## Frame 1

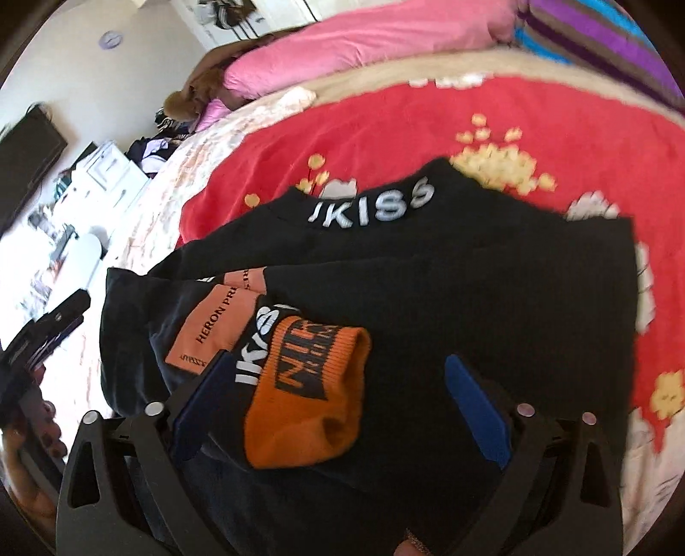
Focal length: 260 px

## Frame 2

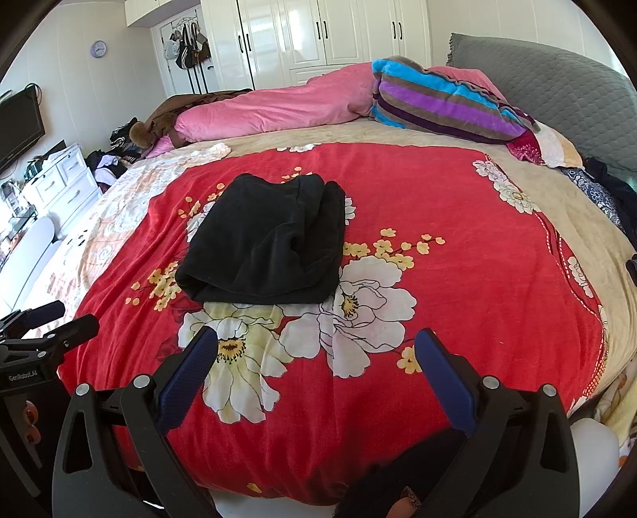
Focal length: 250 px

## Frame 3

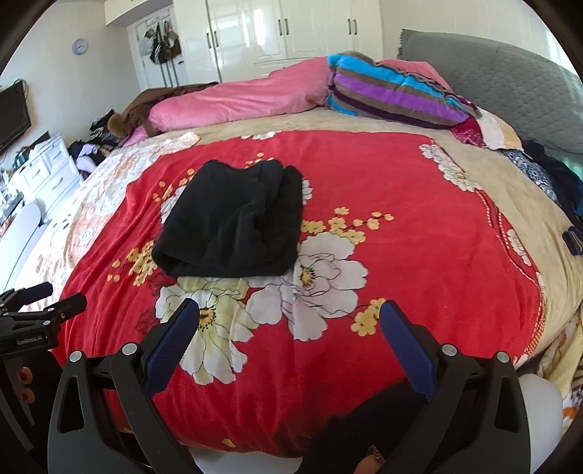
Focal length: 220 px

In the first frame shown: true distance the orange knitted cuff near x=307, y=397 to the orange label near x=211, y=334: 0.080 metres
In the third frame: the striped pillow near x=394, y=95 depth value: 0.586 metres
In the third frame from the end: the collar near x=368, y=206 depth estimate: 0.174 metres
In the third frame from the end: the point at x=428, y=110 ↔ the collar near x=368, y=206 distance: 0.175 metres
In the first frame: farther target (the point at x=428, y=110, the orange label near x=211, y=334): The point at x=428, y=110
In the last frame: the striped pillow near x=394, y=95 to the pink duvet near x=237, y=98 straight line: 0.607 metres
